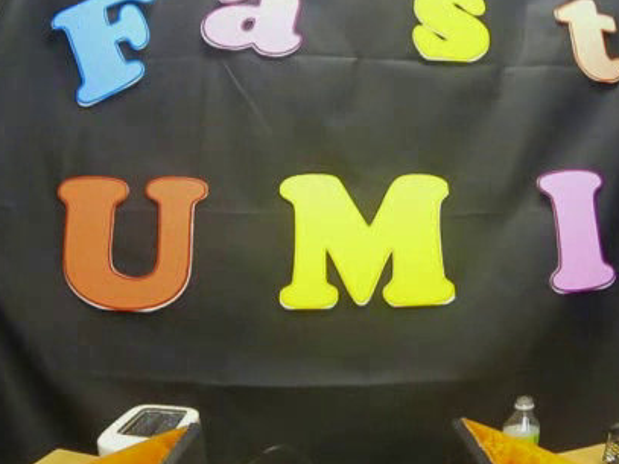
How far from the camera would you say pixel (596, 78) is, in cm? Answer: Around 96.2 centimeters
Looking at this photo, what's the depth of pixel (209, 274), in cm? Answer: Around 93.0 centimeters
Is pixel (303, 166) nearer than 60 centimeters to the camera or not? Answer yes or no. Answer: No
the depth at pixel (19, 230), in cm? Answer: Around 91.1 centimeters
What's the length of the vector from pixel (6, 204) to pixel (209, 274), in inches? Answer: Around 19.4 inches
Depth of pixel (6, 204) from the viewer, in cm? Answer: Around 91.3 centimeters
